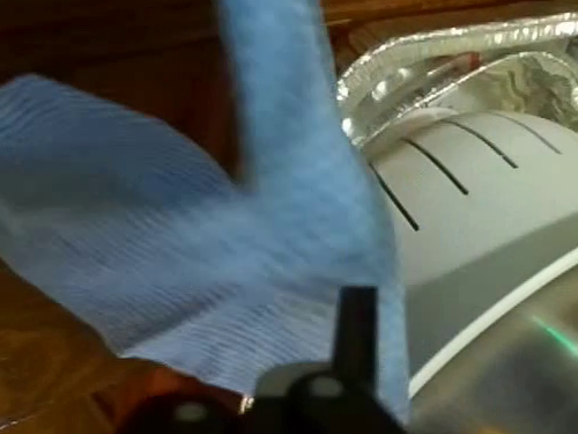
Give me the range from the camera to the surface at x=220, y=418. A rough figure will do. 5 inches
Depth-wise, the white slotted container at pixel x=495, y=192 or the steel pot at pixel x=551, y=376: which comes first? the steel pot
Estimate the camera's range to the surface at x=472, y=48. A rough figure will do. 15 inches
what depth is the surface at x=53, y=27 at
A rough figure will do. 14 inches
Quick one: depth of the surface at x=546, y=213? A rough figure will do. 15 inches
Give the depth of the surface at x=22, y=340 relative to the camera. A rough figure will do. 18 inches
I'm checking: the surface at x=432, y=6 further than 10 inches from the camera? yes
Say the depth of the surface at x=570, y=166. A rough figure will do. 16 inches
